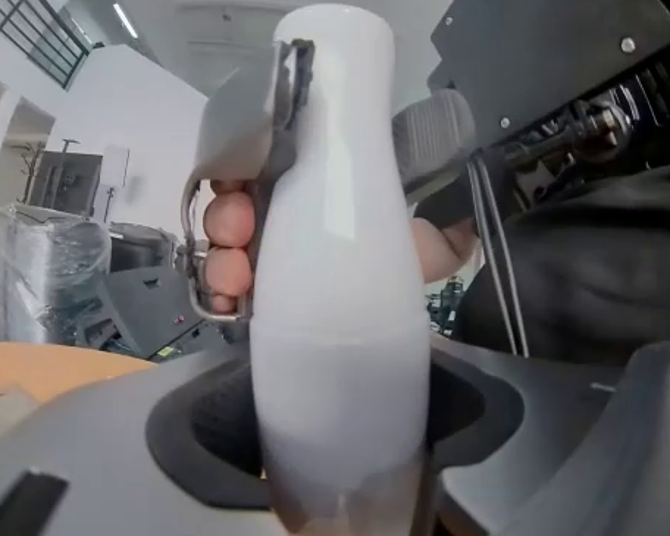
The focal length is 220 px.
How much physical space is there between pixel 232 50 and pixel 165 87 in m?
4.314

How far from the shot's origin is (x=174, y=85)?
2.172 meters

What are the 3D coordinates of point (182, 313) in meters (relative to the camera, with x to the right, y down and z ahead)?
(-0.830, 0.278, 1.099)

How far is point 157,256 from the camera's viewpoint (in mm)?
1725

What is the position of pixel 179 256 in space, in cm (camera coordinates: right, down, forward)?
(-126.2, -5.4, 160.5)

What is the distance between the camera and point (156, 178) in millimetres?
2329

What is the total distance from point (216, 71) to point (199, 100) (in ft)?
17.705

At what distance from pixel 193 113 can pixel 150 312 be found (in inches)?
117.16

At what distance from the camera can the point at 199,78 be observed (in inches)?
205.73

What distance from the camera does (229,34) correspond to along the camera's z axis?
368.3cm

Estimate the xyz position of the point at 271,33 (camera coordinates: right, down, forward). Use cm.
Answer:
(-176.9, -614.7, 374.0)

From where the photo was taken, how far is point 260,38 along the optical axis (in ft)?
12.856

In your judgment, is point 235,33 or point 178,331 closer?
point 178,331

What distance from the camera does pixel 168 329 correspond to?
926 millimetres

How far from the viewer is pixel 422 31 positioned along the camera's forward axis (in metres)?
3.190

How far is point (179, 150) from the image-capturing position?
7.724 feet

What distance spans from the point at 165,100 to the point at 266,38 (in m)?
4.264

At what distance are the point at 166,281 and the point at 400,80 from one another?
730.6cm

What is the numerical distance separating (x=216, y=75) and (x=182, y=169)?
633.1 centimetres
